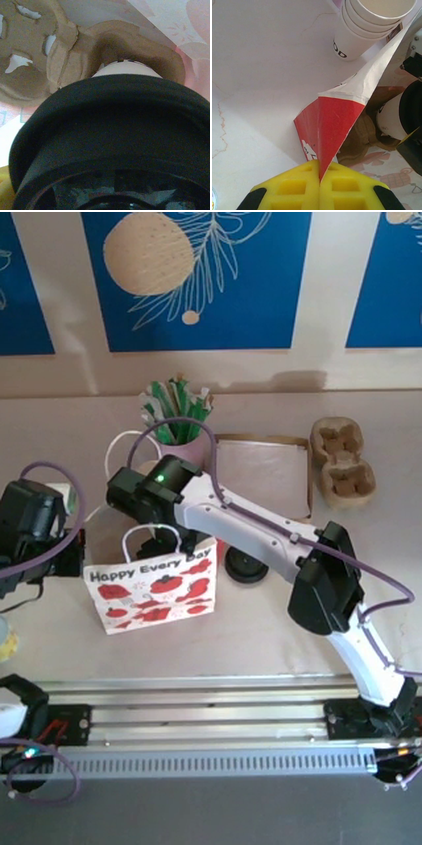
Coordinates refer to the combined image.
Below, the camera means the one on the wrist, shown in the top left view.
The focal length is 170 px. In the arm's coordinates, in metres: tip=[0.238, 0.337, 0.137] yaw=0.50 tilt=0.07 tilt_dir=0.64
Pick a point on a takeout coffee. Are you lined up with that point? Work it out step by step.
Takeout coffee: pixel (125, 131)
Going straight down, the gripper lands at: (118, 87)
Gap right in the picture ≈ -0.003 m
Gap up in the picture ≈ 0.043 m (as if seen from straight overhead; perspective puts the point's pixel below the landing spot)
Picture right, in the arm's axes = (cos(yaw), sin(yaw)) = (cos(0.50), sin(0.50)) = (0.878, 0.479)
Picture up, in the arm's axes = (-sin(yaw), cos(yaw)) = (-0.479, 0.878)
Move = gap right * picture right + gap up * picture up = -0.003 * (0.878, 0.479) + 0.043 * (-0.479, 0.878) = (-0.023, 0.036) m
New position = tip + move = (0.238, 0.337) + (-0.023, 0.036) = (0.215, 0.373) m
Distance to move = sqrt((-0.023)^2 + 0.036^2) = 0.043 m
Lined up (within 0.02 m)? 0.043 >= 0.02, so no
